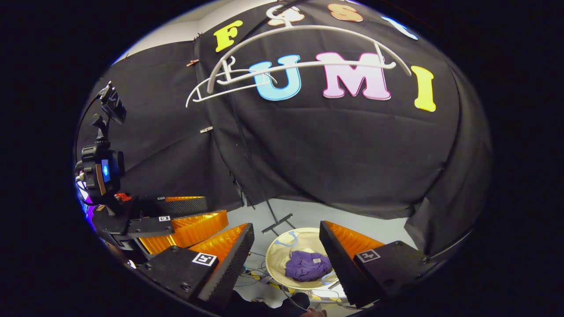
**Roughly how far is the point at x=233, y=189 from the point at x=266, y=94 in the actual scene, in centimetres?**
approx. 95.0 cm

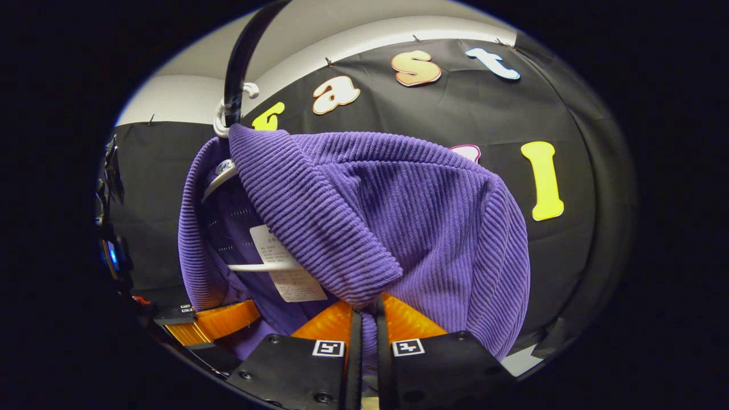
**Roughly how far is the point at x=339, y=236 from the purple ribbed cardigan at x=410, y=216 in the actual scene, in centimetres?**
approx. 4.7 cm

